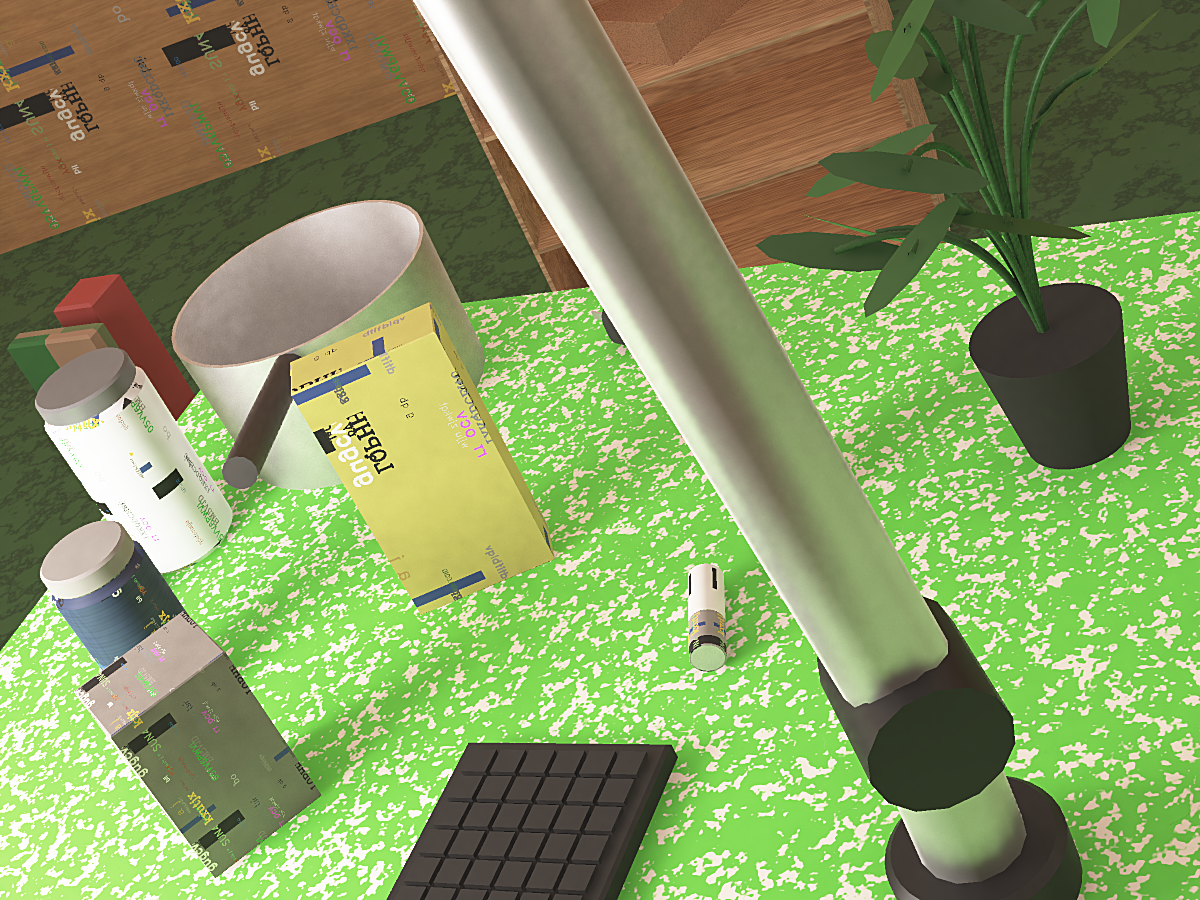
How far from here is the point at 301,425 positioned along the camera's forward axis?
139.3 cm

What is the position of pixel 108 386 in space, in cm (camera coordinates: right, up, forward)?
(-32.8, 4.2, 133.7)

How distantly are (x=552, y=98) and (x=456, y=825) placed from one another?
1.715 ft

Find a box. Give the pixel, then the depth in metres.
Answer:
(199, 742), 1.105 metres

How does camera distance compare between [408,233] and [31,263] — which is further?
[31,263]

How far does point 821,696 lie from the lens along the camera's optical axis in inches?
41.88

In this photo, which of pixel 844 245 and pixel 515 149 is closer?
pixel 515 149

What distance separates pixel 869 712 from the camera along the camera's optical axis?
82.0 centimetres

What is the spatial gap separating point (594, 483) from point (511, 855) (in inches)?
12.95

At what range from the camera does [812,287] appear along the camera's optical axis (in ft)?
4.548

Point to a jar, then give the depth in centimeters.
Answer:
(134,457), 135.8 centimeters

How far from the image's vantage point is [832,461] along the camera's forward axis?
76.4 cm

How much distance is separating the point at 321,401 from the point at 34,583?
6.012 ft

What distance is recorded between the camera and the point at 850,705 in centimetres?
83.7

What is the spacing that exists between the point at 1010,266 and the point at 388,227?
1.860ft

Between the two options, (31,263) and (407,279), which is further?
(31,263)

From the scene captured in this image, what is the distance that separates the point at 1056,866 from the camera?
876 mm

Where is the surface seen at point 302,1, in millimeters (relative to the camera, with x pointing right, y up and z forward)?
(-533, 803, 3588)

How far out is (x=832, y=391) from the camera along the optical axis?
50.37 inches
